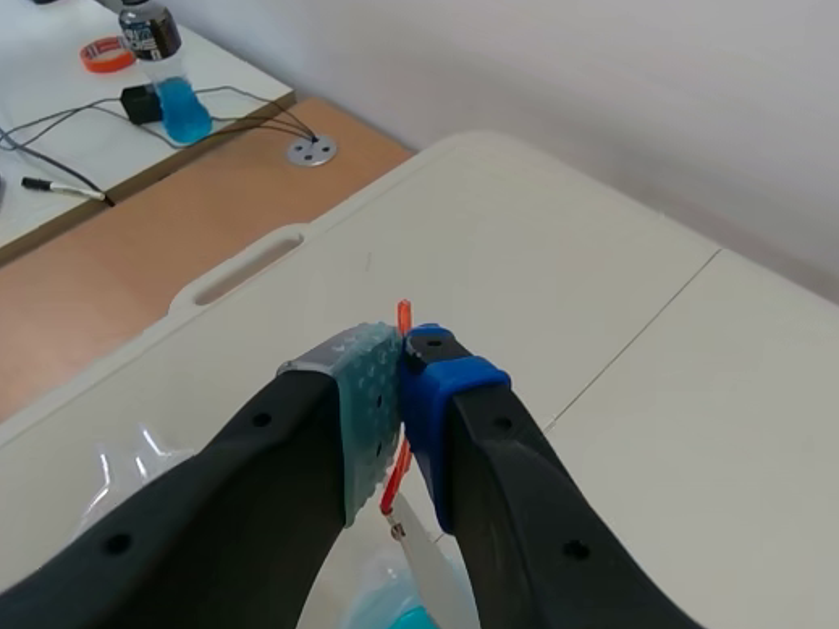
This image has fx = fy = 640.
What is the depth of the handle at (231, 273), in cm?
52.4
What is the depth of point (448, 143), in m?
0.599
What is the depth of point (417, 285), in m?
0.490
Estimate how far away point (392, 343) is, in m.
0.123
